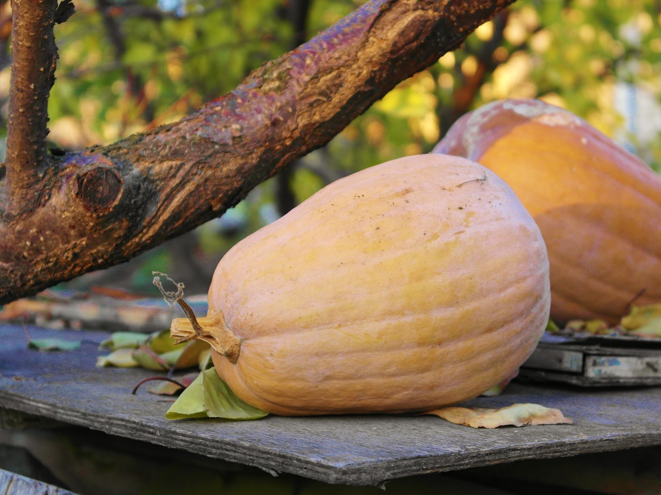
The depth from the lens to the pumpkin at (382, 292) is 810 millimetres.
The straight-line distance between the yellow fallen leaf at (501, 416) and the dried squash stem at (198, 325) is 216 millimetres.
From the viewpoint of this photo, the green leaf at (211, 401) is 826 millimetres away.
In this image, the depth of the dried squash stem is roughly 825 millimetres.
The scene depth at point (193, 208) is 915 millimetres.
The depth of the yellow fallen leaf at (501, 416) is 818 millimetres.
